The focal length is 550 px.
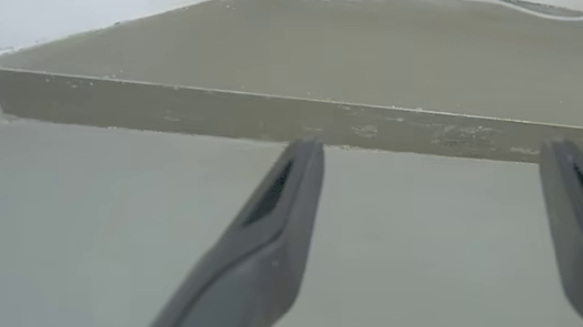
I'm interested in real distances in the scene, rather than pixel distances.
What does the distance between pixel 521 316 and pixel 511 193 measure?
17.4 centimetres

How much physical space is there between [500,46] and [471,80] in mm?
110

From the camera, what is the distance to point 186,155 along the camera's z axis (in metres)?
0.709

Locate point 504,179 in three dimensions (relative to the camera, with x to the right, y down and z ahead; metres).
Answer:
(0.280, 0.022, 0.688)

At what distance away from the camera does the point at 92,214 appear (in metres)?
0.647

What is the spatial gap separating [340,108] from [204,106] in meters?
0.164

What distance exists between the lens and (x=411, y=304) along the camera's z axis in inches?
22.36

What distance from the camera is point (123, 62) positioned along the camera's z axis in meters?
0.708

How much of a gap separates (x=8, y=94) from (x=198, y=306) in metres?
0.718

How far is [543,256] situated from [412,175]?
0.190m

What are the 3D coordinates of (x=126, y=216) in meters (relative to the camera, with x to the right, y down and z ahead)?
(-0.176, 0.056, 0.645)

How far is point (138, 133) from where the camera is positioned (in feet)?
2.396

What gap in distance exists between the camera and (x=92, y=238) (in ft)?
2.051

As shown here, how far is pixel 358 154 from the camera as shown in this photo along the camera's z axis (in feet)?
2.338

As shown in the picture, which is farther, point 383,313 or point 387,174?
point 387,174

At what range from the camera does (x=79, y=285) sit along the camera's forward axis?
587 mm

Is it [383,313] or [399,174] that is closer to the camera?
[383,313]

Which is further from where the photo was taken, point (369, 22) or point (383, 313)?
point (369, 22)

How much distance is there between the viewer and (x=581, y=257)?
0.075m

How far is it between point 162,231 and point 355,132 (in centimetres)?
25.3

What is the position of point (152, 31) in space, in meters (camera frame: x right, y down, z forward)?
(-0.180, -0.176, 0.759)
